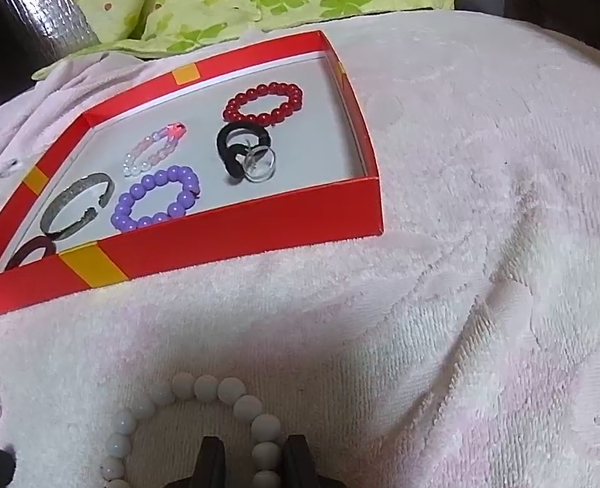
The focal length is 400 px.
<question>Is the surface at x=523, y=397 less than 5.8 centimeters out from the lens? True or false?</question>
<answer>False.</answer>
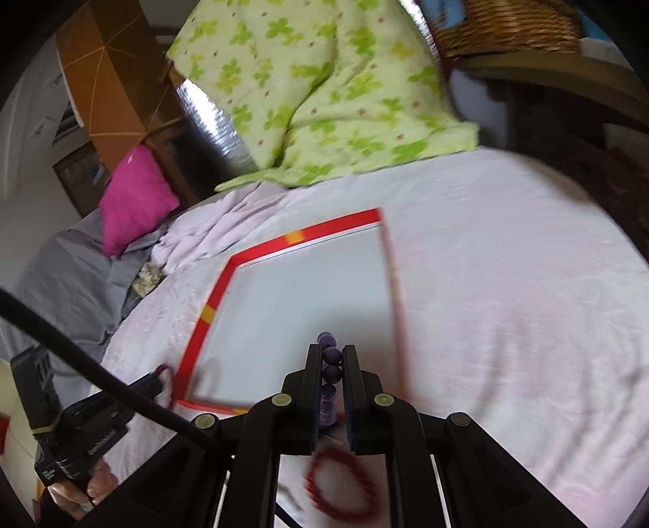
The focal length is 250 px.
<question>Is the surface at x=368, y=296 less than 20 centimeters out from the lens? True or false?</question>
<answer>False.</answer>
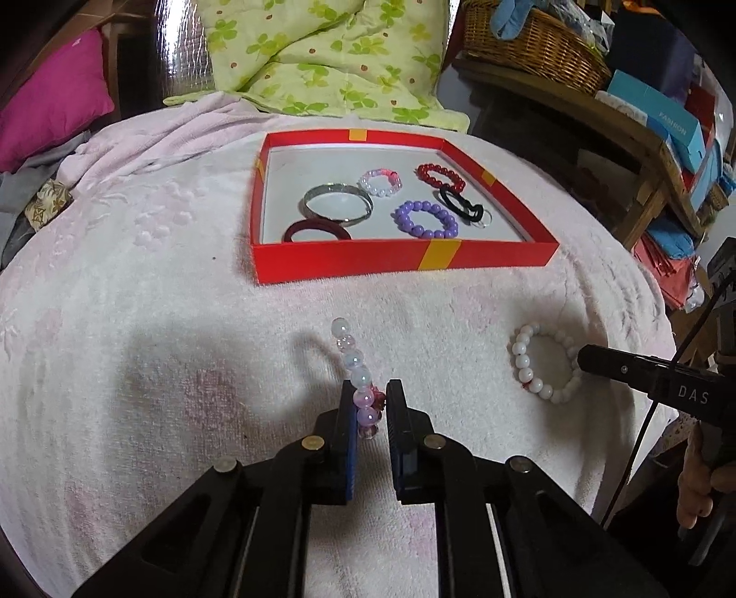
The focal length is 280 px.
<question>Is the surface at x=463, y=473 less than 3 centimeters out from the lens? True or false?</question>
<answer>False.</answer>
